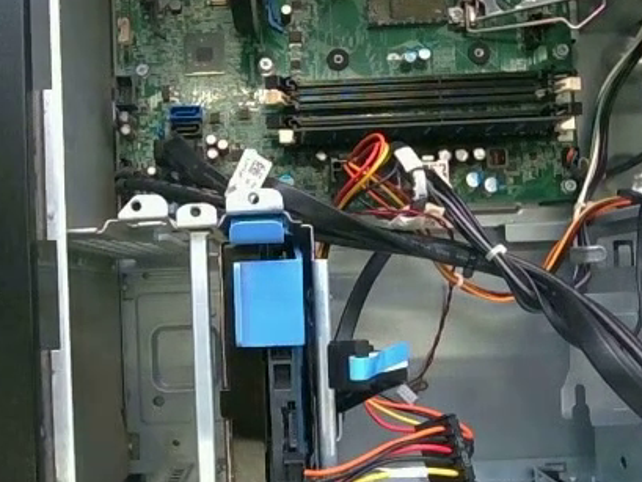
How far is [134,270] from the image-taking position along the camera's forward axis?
13.28 inches

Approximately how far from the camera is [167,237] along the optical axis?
0.229m

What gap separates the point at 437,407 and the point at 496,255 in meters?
0.112

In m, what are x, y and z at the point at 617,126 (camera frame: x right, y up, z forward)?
(0.161, 0.062, 0.357)

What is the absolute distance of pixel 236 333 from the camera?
7.37 inches

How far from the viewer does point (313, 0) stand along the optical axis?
34.2 cm

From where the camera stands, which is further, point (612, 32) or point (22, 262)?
point (612, 32)

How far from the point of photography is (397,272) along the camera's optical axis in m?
0.352

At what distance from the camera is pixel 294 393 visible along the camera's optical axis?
0.632ft

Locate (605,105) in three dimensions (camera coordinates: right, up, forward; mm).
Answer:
(148, 70, 345)

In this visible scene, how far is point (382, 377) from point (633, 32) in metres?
0.276

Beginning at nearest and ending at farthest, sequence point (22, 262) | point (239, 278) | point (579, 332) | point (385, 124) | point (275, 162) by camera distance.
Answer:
point (22, 262) → point (239, 278) → point (579, 332) → point (385, 124) → point (275, 162)

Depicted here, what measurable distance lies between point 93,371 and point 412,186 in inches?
6.50

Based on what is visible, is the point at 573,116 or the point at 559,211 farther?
the point at 559,211

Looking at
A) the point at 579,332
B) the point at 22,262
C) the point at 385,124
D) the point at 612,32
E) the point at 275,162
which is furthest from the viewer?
the point at 612,32

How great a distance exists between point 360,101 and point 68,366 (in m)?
0.212

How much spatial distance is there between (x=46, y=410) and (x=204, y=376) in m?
0.047

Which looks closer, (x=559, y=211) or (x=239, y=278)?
(x=239, y=278)

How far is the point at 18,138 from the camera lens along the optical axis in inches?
6.71

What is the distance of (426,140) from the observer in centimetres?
33.3

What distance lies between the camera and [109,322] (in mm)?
307

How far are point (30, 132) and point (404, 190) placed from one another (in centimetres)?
16.6

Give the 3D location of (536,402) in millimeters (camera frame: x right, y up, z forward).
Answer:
(118, -90, 352)
